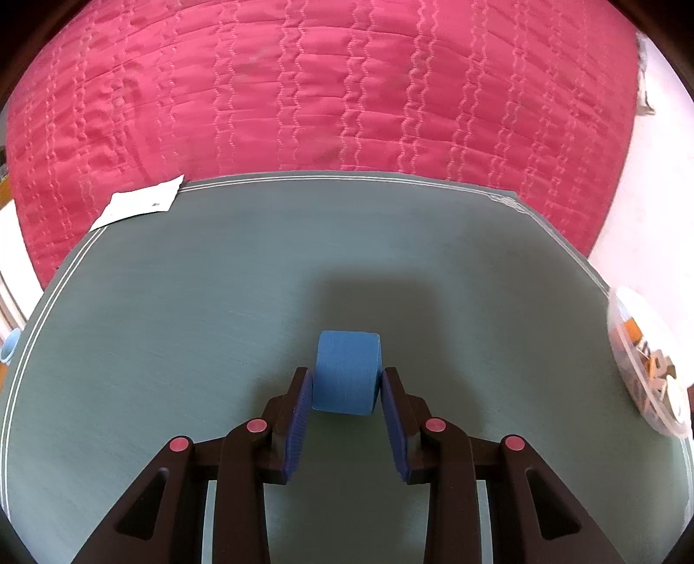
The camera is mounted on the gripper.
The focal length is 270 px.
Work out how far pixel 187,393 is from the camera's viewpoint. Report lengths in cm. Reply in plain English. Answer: Pixel 187,393 has a depth from the camera of 13 centimetres.
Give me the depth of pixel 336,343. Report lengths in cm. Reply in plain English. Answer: The camera is separated from pixel 336,343 by 12 centimetres.
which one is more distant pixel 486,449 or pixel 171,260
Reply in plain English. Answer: Checking pixel 486,449 against pixel 171,260, the farther from the camera turns out to be pixel 171,260.
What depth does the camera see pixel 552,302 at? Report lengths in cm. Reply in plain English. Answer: Looking through the camera, pixel 552,302 is about 22 centimetres away.
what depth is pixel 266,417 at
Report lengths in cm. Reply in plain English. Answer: The z-distance from the camera to pixel 266,417 is 9 centimetres.
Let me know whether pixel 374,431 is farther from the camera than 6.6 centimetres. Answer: yes
